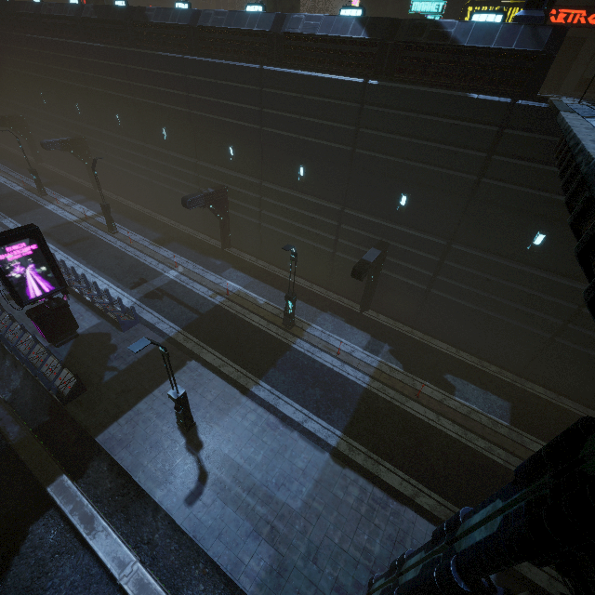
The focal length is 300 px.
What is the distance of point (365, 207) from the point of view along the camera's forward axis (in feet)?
54.0

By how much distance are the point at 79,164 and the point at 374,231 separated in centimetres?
3290

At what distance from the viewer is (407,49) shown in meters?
12.5

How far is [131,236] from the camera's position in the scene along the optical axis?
24.2 metres

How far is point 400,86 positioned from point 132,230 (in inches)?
876

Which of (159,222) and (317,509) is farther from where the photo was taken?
(159,222)

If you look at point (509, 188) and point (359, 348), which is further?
point (359, 348)

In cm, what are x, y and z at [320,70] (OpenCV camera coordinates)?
(111, -1108, 1451)

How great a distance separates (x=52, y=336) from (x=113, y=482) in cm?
792

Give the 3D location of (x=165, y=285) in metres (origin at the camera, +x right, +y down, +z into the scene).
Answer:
(-8.76, -0.77, 19.67)

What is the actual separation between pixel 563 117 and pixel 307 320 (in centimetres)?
1473

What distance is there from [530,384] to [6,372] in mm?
26829

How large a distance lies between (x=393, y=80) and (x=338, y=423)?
15350 millimetres

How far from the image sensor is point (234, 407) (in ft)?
44.0

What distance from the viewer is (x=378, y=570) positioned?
31.2 ft

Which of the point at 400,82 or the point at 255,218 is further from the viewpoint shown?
the point at 255,218

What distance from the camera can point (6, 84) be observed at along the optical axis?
104 ft

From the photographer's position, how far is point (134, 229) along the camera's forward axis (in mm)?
25141

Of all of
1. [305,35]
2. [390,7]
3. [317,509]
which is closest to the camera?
[317,509]

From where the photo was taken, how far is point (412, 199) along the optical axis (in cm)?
1490

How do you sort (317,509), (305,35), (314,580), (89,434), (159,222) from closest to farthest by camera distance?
(314,580), (317,509), (89,434), (305,35), (159,222)

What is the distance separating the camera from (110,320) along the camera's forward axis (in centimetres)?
1652

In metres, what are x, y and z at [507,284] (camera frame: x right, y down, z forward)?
(10.03, -0.64, 14.23)
